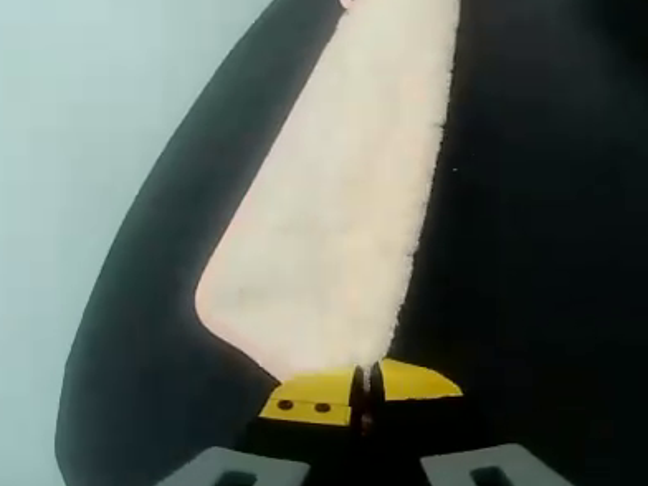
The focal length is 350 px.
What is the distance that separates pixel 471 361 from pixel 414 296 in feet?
0.138

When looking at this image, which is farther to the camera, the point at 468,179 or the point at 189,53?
the point at 189,53

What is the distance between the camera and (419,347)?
0.146 meters

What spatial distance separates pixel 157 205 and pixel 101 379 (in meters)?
0.224

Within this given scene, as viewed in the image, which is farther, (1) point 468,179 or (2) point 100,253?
(2) point 100,253

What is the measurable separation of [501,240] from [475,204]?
0.083 feet

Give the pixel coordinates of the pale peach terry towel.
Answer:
(349, 177)

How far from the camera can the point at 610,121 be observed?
0.129 m

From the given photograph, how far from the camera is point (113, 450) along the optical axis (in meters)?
0.248

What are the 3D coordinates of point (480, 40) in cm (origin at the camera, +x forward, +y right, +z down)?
(21.2, 11.5, -15.1)

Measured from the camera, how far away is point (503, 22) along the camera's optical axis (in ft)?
0.679

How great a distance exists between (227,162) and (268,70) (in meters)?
0.161

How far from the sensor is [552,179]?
0.140 m

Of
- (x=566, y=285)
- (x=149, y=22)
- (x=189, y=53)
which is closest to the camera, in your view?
(x=566, y=285)

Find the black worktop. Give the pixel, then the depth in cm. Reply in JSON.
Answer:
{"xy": [612, 242], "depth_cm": 11.1}

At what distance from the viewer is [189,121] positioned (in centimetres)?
50.9

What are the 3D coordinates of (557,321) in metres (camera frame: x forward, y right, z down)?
(0.115, 0.091, 0.034)

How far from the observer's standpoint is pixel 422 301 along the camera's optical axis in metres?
0.155

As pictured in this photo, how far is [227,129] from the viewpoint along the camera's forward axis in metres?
0.388
